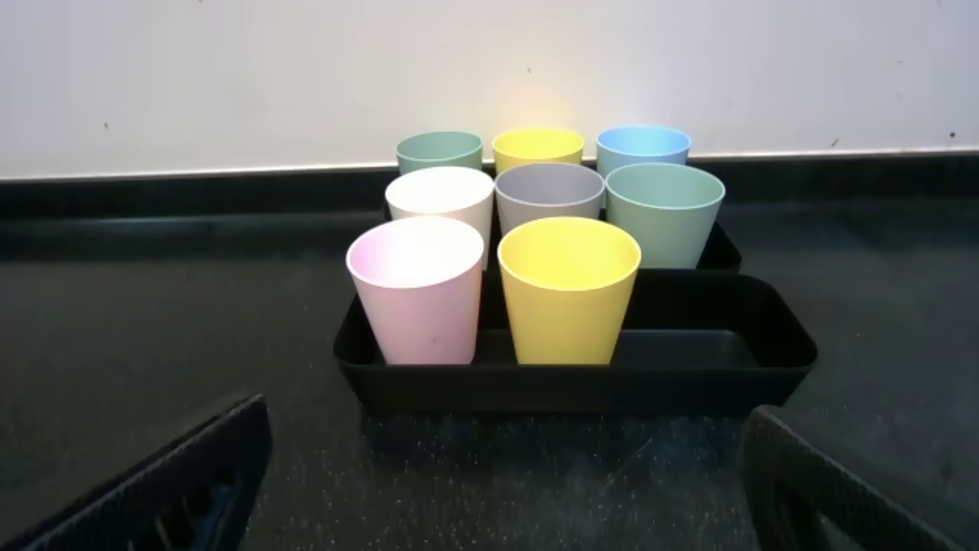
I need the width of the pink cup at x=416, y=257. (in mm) roughly 63mm
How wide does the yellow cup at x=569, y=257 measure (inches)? roughly 2.4in
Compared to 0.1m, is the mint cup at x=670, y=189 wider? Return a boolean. false
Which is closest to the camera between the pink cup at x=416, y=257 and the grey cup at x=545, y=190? the pink cup
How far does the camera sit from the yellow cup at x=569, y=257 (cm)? roughly 28.8cm
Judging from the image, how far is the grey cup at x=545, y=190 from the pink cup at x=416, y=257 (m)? roughly 0.123m
